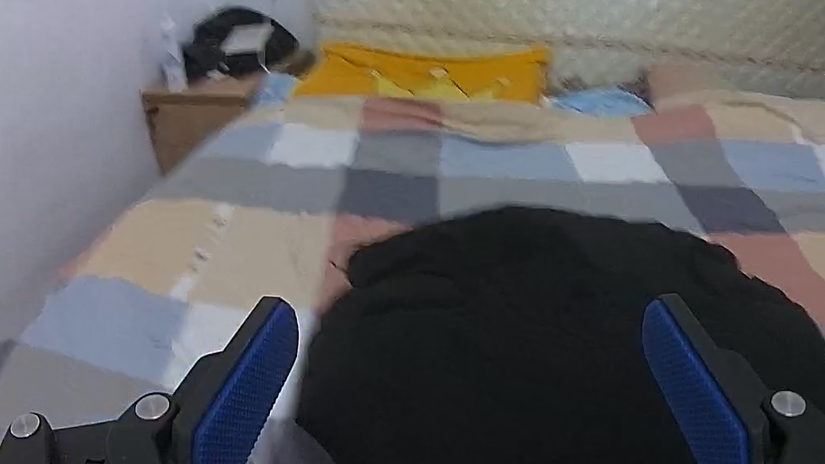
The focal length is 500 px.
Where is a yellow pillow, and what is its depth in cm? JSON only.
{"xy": [431, 75], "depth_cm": 120.8}
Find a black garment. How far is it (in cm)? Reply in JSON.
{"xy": [561, 352], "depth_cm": 36.6}
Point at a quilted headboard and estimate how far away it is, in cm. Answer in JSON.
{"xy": [594, 2], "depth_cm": 127.4}
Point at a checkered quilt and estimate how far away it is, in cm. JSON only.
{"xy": [236, 238], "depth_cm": 71.1}
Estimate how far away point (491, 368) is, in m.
0.361
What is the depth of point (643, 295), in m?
0.431
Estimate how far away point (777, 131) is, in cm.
101.3
